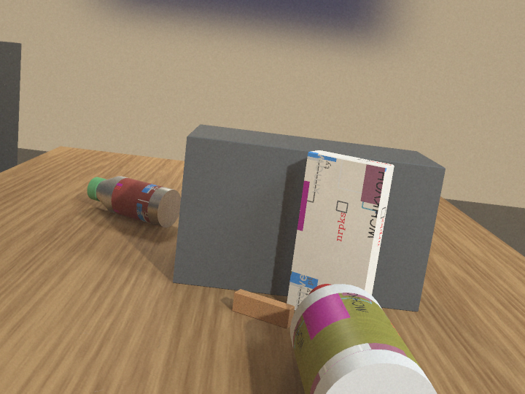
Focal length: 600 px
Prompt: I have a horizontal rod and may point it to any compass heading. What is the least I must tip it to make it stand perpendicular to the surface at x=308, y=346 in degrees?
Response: 22

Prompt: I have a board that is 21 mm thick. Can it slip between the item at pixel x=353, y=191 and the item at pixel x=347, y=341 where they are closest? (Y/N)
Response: Y.

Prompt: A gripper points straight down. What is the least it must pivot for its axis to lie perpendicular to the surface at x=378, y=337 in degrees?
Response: 3

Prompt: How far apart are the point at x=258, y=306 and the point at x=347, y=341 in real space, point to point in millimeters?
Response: 173

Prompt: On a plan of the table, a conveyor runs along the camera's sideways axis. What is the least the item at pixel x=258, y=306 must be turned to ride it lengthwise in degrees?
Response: 27

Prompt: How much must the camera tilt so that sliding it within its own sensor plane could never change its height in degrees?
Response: 78

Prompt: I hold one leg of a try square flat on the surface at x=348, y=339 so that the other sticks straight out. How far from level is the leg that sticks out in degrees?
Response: 63

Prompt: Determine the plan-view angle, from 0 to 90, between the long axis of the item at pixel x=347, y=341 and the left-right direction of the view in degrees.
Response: 86

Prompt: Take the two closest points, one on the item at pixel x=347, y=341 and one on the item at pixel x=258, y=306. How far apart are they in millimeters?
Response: 22

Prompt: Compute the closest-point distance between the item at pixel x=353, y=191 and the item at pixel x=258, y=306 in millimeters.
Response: 29

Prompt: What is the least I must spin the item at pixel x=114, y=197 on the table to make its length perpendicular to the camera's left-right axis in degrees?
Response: 63

